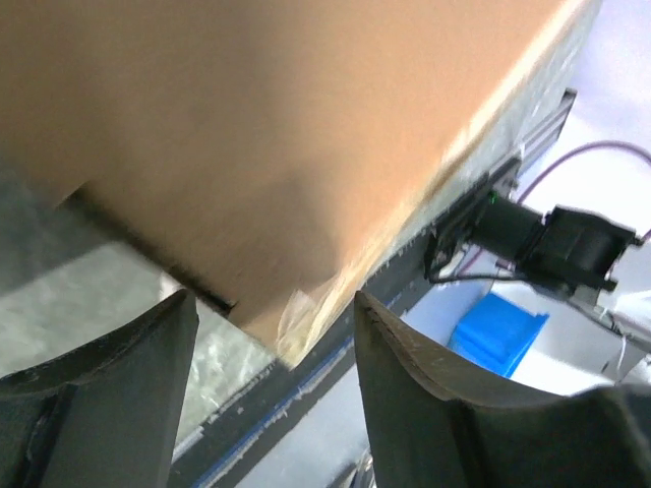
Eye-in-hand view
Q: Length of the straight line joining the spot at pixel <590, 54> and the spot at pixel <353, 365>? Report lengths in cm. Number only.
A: 52.8
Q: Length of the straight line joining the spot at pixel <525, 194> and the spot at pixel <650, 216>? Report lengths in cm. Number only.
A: 17.2
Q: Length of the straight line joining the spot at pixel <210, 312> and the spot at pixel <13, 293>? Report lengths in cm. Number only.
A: 9.9
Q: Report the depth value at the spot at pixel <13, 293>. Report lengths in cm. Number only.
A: 13.2
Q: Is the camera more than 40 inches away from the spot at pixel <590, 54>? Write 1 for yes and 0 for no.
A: 0
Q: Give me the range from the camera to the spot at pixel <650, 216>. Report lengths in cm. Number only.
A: 67.8
